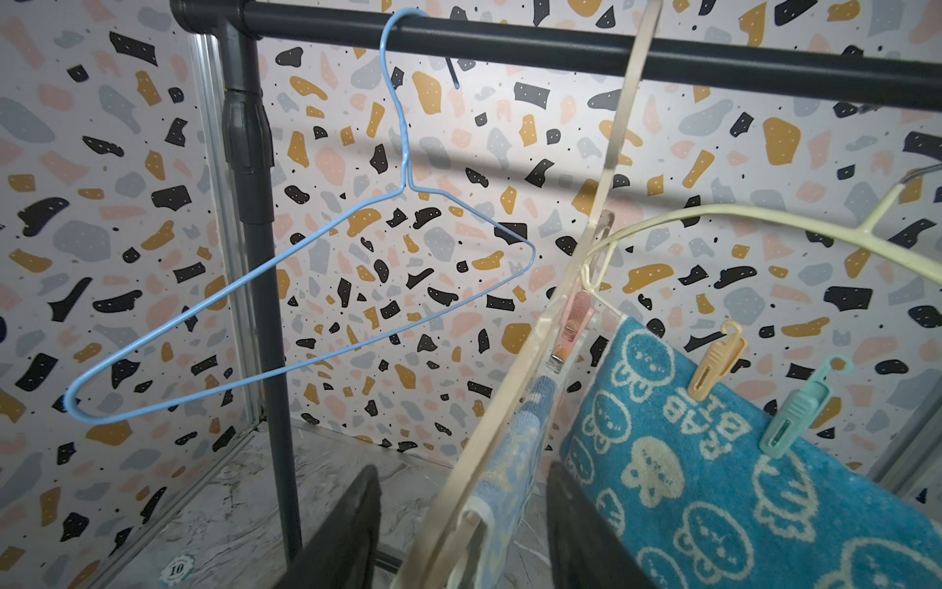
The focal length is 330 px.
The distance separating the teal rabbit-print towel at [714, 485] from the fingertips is 26.9 centimetres.
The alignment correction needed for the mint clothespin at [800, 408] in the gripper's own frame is 21.2 centimetres to the right and 6.7 centimetres down.
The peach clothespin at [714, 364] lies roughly 24.9 centimetres from the fingertips.
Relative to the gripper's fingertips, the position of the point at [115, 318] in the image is higher.
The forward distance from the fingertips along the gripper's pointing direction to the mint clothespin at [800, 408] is 9.6 centimetres.
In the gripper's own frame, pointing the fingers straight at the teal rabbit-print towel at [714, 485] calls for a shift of 19.4 centimetres to the right and 15.3 centimetres down.
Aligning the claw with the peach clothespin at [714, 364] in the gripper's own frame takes 19.1 centimetres to the right and 7.2 centimetres down.
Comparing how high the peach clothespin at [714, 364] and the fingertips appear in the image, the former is higher.
